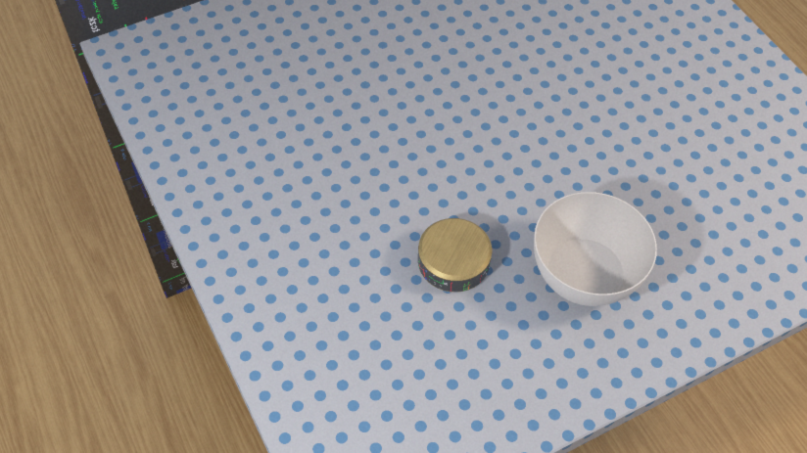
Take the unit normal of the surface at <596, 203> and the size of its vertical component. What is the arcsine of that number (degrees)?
9
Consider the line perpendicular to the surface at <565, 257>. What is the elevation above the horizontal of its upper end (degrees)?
90
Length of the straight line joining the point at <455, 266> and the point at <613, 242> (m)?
0.196
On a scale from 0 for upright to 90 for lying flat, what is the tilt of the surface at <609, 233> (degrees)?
30
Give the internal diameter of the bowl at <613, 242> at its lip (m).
0.133
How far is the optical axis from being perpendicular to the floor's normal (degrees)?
57
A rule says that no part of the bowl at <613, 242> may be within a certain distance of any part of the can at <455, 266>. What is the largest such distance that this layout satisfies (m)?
0.049
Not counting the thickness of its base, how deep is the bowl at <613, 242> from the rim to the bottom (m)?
0.063
